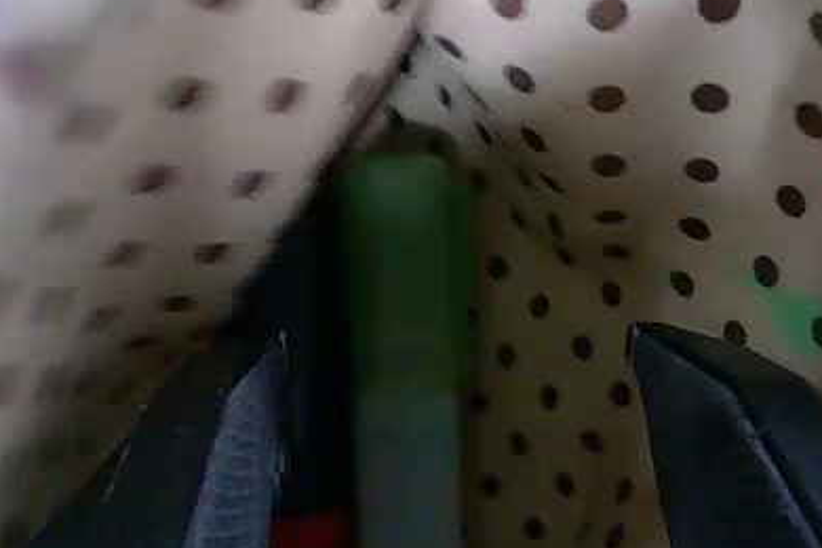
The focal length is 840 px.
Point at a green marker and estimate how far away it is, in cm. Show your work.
Location: (405, 414)
Edges: (358, 474), (461, 474)
Apparent size = 461 - 358 = 103 px
Physical size ≈ 1.5 cm
Distance = focal length × physical size / apparent size = 840 × 1.5 / 103 = 12.2 cm
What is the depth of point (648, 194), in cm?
10.7
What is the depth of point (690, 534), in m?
0.087
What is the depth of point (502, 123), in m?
0.112
